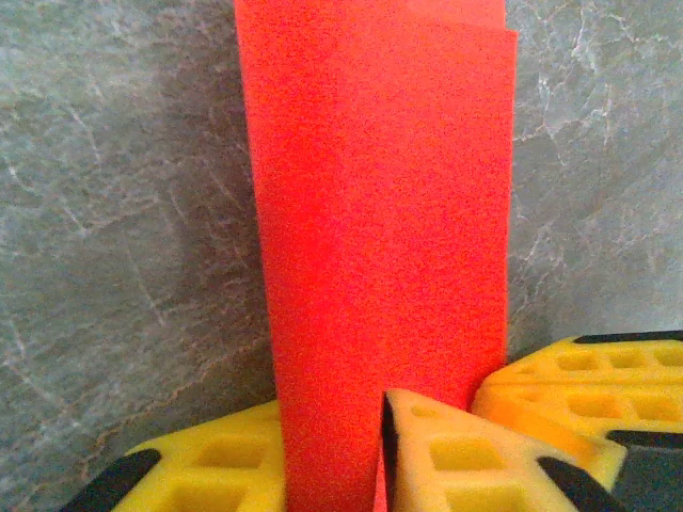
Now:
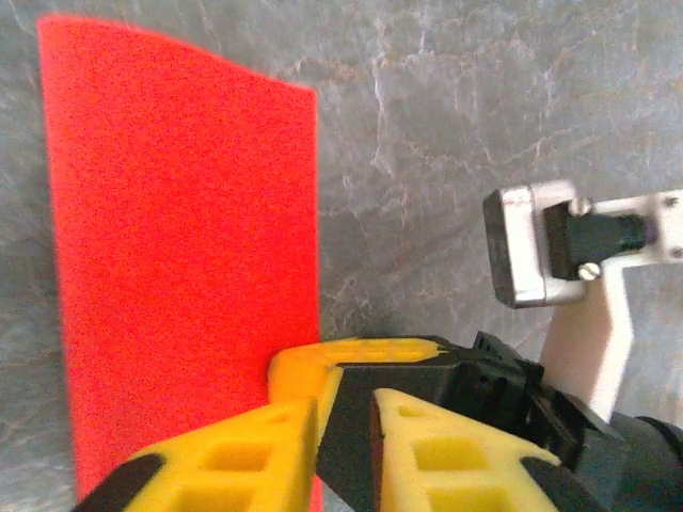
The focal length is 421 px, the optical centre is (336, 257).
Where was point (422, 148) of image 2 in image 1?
[632, 26]
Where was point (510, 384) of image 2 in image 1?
out of view
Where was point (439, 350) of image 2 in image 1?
moved
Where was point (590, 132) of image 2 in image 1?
out of view
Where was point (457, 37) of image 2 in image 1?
out of view
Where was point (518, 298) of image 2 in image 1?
moved
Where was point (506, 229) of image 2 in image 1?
moved
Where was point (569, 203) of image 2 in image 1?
moved
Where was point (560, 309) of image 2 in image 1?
out of view
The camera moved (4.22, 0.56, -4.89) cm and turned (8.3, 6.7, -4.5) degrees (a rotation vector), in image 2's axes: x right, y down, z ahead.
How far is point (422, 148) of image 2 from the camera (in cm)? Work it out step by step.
In image 1: (632, 26)
Lens distortion: small
Corrected for the turn = (632, 26) rotated by (-8.3, -6.7, 4.5) degrees = (562, 131)
Disparity in x = 562 - 422 = 140 px
Pixels from centre = 562 - 336 = 226 px
Depth = (focal length · move right - pixels from centre · move ahead) / disparity = (421 · 4.22 - 226 · (-4.89)) / 140 = (1776.62 - (-1105.14)) / 140 = 2881.76 / 140 = 20.6 cm
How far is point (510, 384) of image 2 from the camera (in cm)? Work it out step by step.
In image 1: out of view, so can't triangulate
Depth ≈ 12.8 cm
